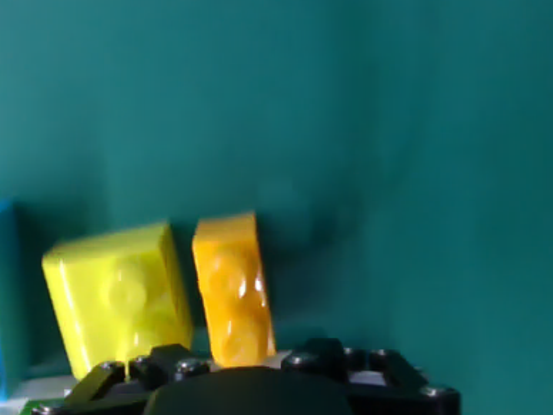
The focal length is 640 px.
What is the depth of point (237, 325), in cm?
30.1
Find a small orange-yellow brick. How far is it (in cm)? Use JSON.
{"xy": [228, 288], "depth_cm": 29.5}
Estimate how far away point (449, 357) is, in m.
0.362
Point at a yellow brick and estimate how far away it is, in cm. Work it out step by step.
Location: (119, 294)
Opposite edges: (56, 315), (181, 281)
Apparent span = sqrt((181 - 56)^2 + (315 - 281)^2) = 130 px
True span ≈ 6.4 cm
Distance = focal length * true span / apparent span = 640 * 6.4 / 130 = 31.5 cm
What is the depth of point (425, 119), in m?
0.334
